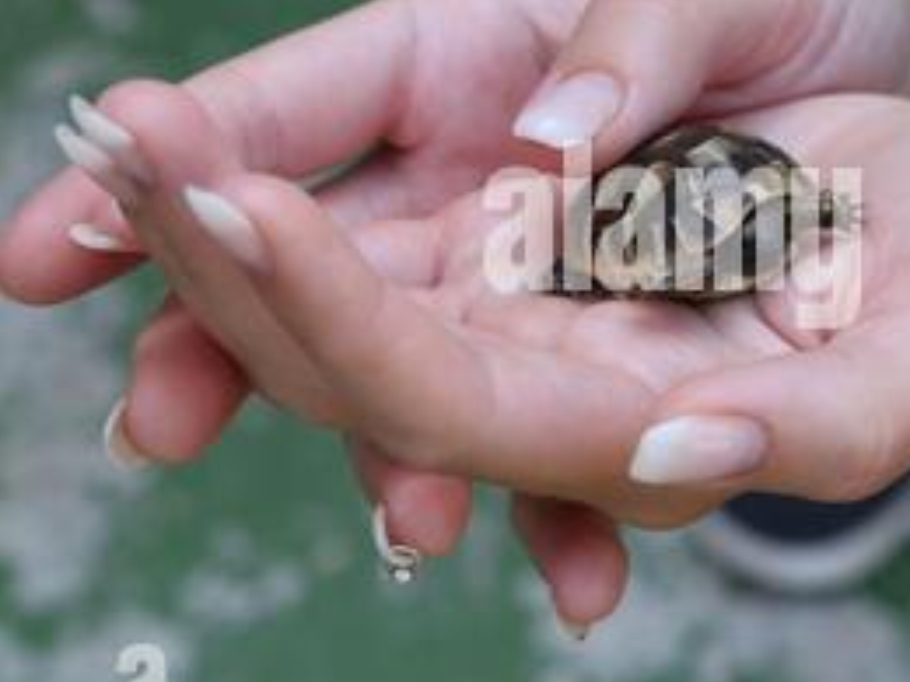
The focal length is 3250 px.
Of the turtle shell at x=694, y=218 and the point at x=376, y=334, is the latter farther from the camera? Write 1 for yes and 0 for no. 0
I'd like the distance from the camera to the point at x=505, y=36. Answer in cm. ~56.3cm
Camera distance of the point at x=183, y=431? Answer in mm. ~505mm
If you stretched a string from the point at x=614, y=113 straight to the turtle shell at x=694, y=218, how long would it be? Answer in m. ~0.030m
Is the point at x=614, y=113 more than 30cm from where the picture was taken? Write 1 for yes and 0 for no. 1
